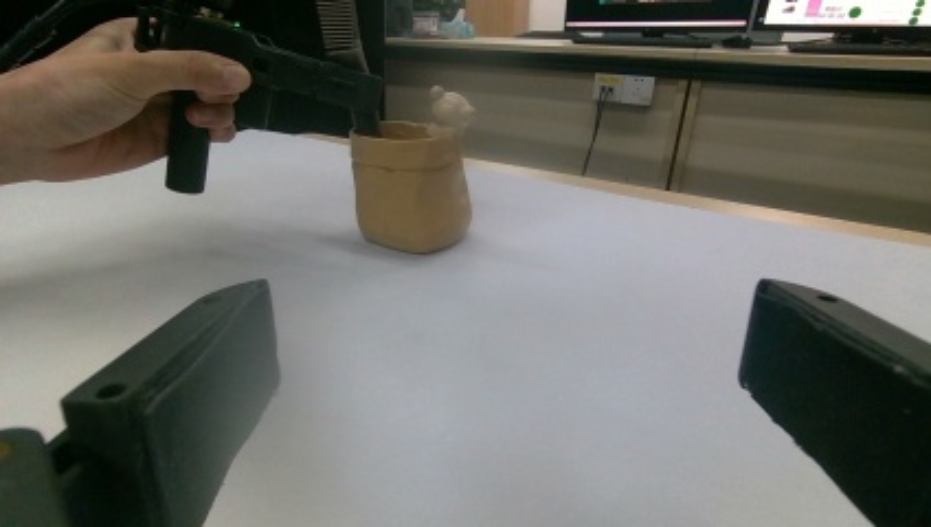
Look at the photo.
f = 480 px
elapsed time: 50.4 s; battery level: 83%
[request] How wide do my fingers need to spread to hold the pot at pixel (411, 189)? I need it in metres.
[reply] 0.076 m
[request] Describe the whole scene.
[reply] A tan pot with a small animal-like figure on its rim stands on a white tabletop, and a hand at the left holds a black device whose tip reaches the pot. Two dark gripper jaws are in the foreground. Behind the table are a low partition and a desk with computer monitors.
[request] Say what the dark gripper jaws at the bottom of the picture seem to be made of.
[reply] They seem to be made of hard black plastic.
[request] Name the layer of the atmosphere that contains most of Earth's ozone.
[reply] Most of Earth's ozone is in the stratosphere.
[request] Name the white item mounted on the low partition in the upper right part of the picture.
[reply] It is a power outlet with a cable plugged into it.
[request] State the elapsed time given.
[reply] The elapsed time is 50.4 s.
